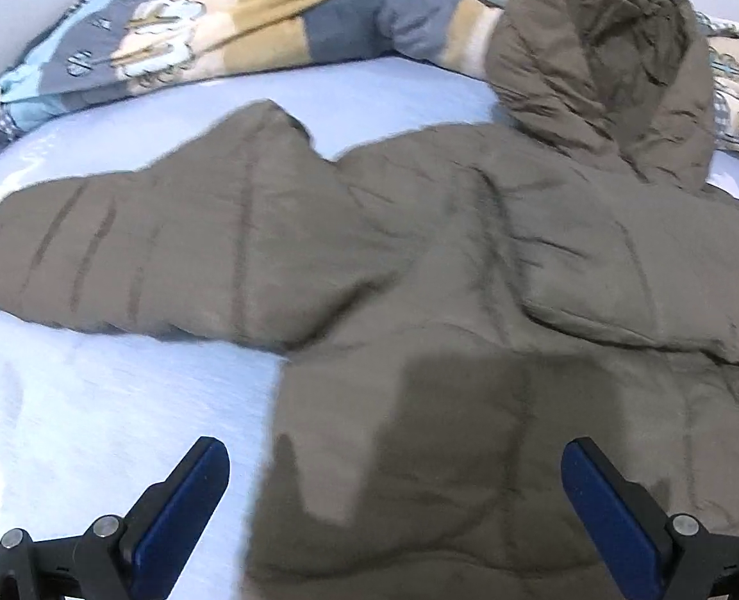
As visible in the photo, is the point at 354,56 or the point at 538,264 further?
the point at 354,56

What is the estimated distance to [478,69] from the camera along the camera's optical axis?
0.412 m

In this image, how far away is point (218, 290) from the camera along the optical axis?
16.7cm

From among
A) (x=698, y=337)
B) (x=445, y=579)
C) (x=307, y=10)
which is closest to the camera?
(x=445, y=579)

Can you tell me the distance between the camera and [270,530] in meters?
0.123

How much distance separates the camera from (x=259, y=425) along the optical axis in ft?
0.584

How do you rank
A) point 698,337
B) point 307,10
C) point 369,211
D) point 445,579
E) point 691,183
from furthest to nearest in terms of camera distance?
1. point 307,10
2. point 691,183
3. point 369,211
4. point 698,337
5. point 445,579

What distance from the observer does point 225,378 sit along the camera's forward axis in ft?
0.633

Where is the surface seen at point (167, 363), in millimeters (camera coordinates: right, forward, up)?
(-113, 198, -33)

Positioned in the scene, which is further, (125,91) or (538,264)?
(125,91)

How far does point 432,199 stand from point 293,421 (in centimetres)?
16.1

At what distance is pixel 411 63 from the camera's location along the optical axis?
17.97 inches

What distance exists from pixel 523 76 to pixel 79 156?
48.1cm

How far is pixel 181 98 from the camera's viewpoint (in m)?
0.413

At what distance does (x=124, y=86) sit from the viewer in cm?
41.7

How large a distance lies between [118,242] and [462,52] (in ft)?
1.379

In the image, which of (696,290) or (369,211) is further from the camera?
(369,211)

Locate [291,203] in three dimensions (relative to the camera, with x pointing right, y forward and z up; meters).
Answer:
(-0.038, 0.186, 0.047)

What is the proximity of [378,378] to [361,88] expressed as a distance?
367 millimetres

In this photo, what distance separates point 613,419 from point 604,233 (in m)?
0.084

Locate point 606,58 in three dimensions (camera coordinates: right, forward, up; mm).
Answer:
(253, 318, 275)

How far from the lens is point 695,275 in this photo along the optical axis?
154 millimetres

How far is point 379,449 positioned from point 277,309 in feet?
0.235
